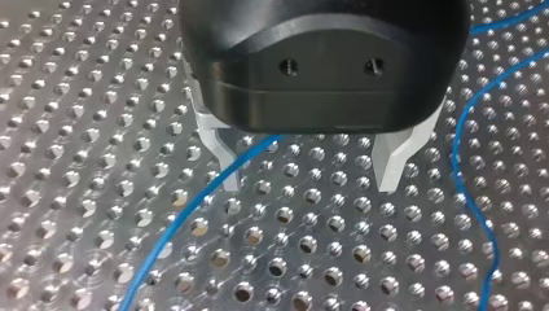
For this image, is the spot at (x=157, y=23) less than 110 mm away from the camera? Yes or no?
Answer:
No
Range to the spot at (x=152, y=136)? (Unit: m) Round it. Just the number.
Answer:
0.23
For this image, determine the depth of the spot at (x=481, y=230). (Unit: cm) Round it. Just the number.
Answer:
22
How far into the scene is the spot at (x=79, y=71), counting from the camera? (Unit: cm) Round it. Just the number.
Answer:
24
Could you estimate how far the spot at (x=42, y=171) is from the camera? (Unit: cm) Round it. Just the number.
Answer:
21
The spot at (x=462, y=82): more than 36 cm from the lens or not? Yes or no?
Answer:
No
